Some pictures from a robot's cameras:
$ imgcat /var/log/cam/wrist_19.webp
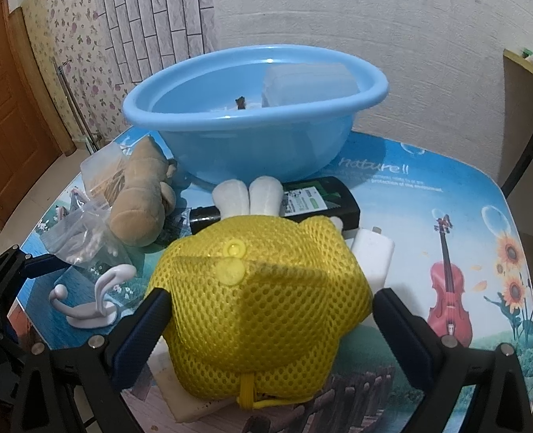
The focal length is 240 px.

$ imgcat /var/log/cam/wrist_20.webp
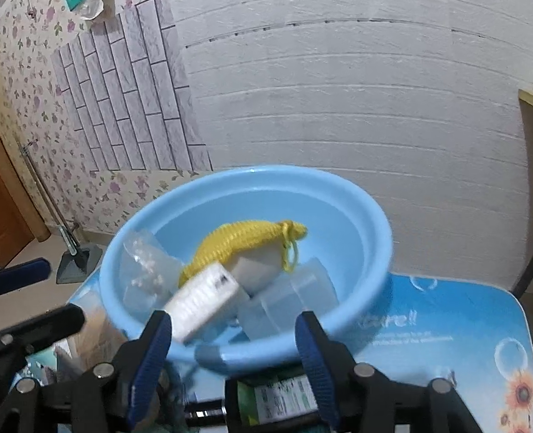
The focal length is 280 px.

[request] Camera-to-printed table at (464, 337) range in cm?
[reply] 20.6 centimetres
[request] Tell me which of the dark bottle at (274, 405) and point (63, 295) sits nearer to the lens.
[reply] The dark bottle at (274, 405)
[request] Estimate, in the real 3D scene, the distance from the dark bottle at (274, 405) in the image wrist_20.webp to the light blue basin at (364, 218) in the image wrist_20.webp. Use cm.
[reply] 17.3 centimetres
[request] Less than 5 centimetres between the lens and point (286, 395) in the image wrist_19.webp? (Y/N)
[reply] N
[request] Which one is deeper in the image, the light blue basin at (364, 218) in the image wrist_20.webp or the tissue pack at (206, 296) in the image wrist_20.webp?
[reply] The light blue basin
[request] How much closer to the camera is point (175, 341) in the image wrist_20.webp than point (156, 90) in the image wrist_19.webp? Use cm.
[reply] 9.2 centimetres
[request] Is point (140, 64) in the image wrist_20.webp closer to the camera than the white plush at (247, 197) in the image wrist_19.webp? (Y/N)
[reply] N
